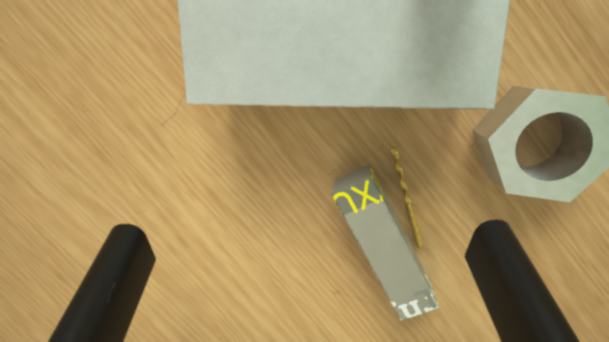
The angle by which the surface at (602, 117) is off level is 0°.
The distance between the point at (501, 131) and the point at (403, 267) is 65 millimeters.
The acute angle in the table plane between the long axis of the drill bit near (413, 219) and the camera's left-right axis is 72°.
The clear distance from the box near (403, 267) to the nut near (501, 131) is 42 millimeters.
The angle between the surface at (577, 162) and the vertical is 0°.
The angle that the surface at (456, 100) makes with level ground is 0°.
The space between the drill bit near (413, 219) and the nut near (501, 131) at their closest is 31 millimeters.
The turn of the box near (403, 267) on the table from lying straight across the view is 61°.
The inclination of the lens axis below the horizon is 72°.
